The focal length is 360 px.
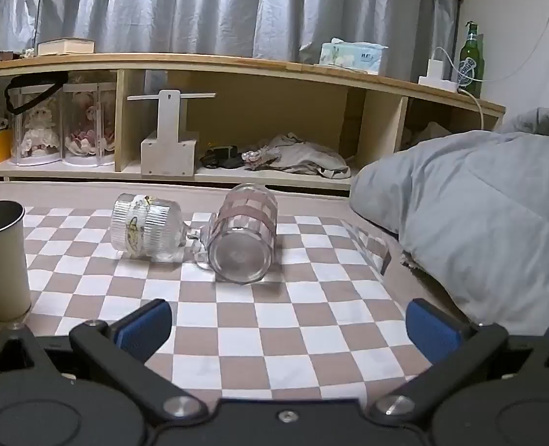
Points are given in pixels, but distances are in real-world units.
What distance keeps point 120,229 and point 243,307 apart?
169 mm

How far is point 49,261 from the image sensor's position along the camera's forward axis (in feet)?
1.27

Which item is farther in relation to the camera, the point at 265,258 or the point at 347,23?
the point at 347,23

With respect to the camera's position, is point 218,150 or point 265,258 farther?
point 218,150

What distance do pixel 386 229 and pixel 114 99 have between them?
72.0 cm

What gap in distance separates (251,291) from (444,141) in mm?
538

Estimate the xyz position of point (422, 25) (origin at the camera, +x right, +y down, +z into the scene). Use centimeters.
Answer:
(50.3, -67.8, 104.3)

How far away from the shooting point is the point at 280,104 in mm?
1040

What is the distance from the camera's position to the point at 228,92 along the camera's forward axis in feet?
3.29

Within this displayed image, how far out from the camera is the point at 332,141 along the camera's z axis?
3.651 feet

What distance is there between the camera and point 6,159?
0.83 meters

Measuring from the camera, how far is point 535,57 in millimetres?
727

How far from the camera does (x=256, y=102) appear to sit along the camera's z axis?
3.366ft

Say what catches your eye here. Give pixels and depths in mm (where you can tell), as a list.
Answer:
- grey duvet [528, 224]: 407 mm
- wooden shelf [235, 68]: 750 mm
- pink-banded glass mug [242, 239]
- ribbed glass [147, 228]

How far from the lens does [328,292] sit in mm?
398

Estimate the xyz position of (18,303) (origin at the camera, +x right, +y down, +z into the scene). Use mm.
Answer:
(-254, 81, 288)

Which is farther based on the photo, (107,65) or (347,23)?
(347,23)

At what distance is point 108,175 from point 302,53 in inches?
26.90
